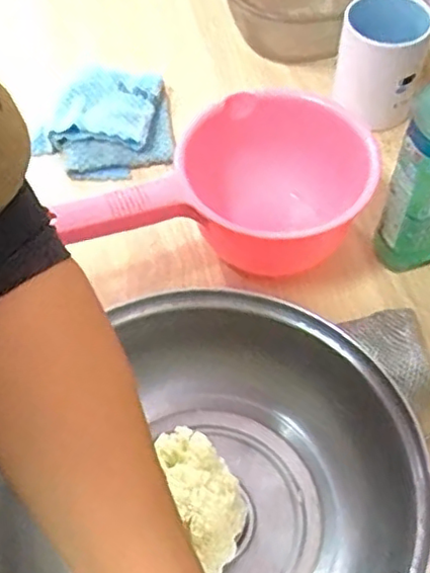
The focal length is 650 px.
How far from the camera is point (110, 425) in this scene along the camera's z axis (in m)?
0.257

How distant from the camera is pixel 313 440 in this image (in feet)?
1.546

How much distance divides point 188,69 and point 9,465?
59.2 centimetres

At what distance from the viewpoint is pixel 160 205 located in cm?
49.9

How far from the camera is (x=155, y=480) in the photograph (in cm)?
26.0

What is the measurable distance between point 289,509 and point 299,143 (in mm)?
303

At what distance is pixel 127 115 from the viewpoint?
0.652m

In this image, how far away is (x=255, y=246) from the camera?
0.559m

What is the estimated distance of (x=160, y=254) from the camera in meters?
0.583

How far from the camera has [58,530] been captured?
0.259 metres

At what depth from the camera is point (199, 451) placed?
1.363ft

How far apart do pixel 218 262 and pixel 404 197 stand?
0.543 ft

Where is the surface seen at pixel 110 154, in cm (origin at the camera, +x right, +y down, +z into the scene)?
(-10.0, -12.4, 63.7)

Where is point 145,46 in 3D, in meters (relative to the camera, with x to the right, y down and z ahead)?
(-0.081, -0.277, 0.785)

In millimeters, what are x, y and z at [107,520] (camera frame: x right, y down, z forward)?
(-42, 92, 248)

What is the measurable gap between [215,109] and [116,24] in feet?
1.019
